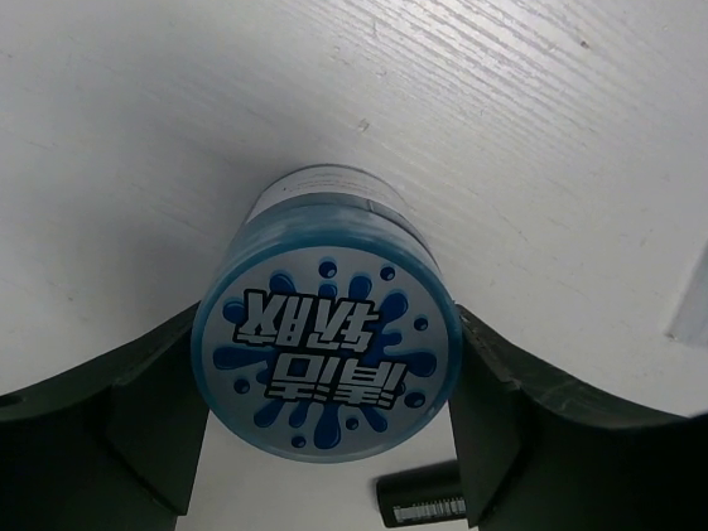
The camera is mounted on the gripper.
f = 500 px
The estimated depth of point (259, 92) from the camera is 15.9 centimetres.
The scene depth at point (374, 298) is 11.3 centimetres.
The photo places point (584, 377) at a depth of 20.8 centimetres.
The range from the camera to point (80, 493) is 7.0 centimetres.
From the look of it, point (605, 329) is 19.9 centimetres from the camera.
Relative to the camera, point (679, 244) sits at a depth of 18.7 centimetres.
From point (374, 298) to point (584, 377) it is 13.8 centimetres.
